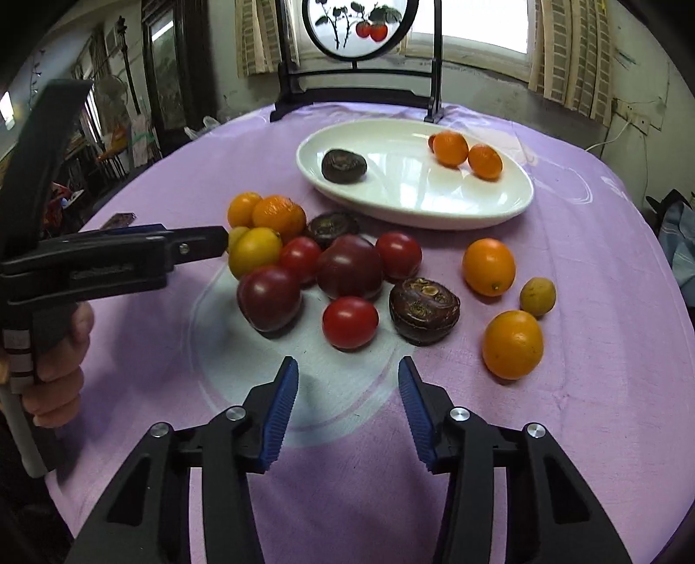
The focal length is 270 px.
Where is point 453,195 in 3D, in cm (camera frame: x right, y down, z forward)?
(10.4, -10.0, 23.9)

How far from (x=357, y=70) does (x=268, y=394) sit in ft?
1.913

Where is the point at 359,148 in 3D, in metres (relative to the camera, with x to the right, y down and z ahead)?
(0.013, -0.190, 0.309)

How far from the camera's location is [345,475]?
0.106 m

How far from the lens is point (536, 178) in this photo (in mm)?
271

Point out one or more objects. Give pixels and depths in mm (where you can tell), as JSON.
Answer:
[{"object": "dark water chestnut", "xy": [342, 166]}, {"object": "white oval plate", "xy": [434, 203], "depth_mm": 229}]

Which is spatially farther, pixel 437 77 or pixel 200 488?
pixel 437 77

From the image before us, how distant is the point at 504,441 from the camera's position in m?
0.065

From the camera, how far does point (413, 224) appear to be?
188mm

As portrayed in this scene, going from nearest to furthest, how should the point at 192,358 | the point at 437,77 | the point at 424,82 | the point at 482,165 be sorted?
the point at 192,358 → the point at 482,165 → the point at 437,77 → the point at 424,82

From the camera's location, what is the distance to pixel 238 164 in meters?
0.326

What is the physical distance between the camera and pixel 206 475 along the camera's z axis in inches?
1.90

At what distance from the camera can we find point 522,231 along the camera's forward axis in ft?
0.689

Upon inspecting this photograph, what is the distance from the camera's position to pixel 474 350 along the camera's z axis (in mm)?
143

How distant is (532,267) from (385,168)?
0.617ft

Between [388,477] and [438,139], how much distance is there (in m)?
0.323

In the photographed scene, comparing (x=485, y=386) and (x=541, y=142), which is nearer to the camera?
(x=485, y=386)

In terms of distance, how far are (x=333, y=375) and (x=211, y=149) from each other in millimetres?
464
